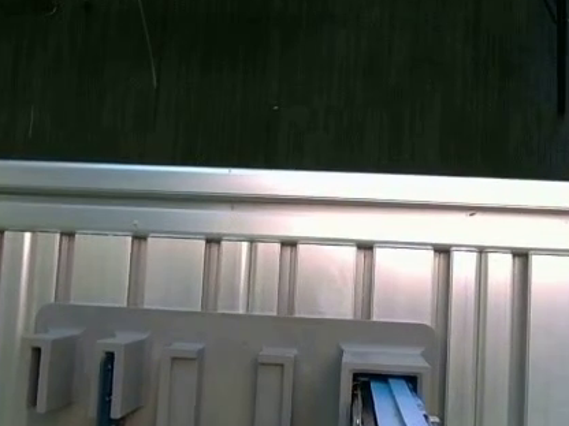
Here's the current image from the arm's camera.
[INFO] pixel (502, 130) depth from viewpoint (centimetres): 110.1
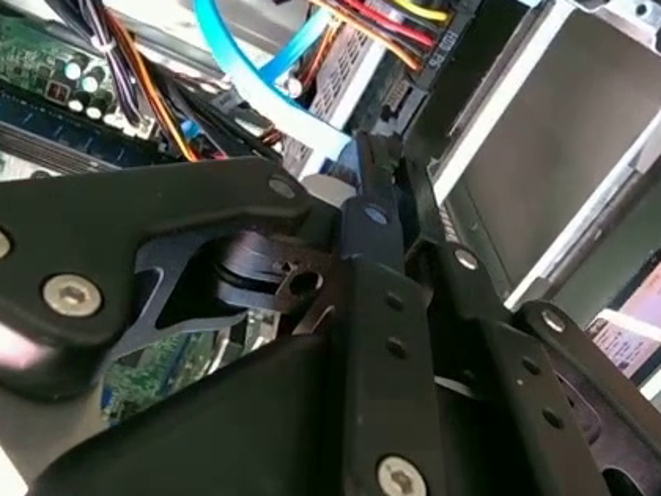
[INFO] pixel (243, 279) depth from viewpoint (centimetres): 10.9
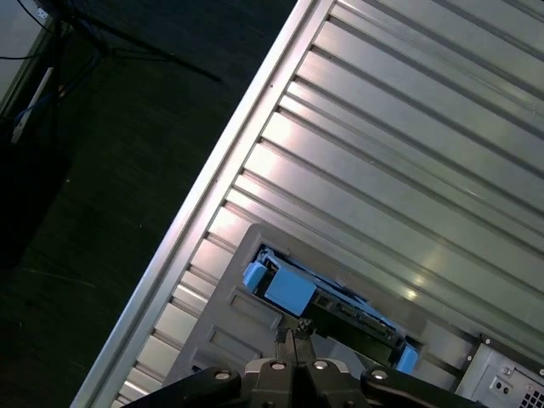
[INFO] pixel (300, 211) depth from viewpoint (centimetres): 36.8
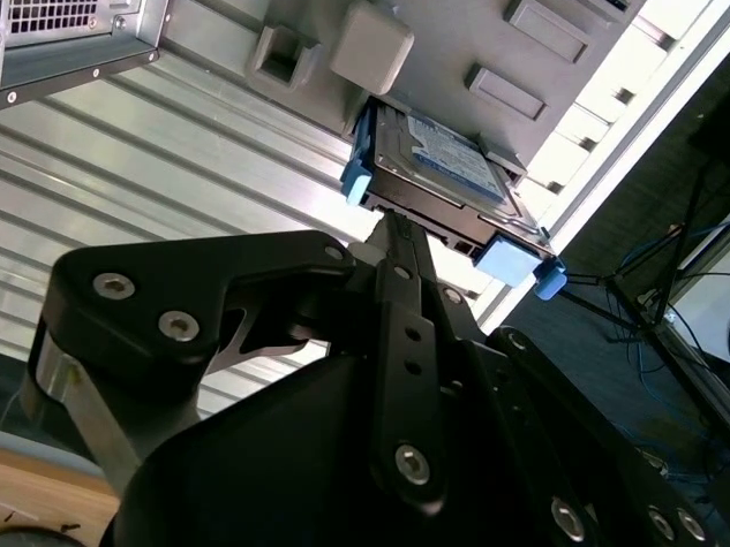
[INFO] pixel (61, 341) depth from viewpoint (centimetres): 7.3
